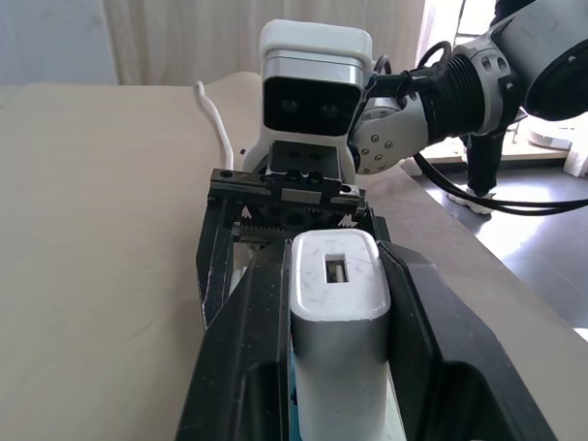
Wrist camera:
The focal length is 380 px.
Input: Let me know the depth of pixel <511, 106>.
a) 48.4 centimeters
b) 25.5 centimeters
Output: b)
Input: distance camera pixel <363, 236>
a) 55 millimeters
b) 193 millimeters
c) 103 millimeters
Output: c)
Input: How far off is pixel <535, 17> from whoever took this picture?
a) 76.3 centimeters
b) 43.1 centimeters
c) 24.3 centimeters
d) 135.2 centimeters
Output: c)
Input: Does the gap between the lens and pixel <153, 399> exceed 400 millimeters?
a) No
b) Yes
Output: a)
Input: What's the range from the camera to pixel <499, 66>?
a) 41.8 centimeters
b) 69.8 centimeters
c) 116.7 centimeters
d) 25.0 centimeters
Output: d)
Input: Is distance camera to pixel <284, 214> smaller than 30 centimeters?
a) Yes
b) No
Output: a)
